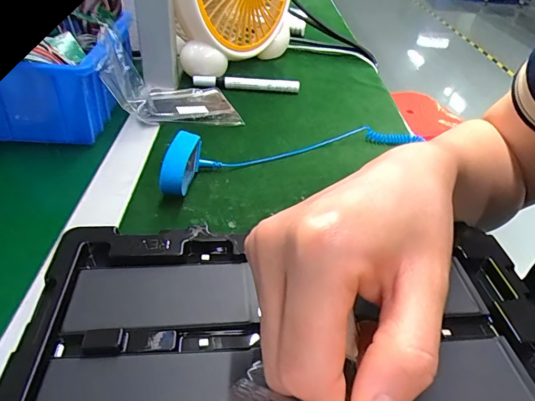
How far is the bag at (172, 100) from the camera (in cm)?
46.7
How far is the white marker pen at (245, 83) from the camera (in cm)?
55.5
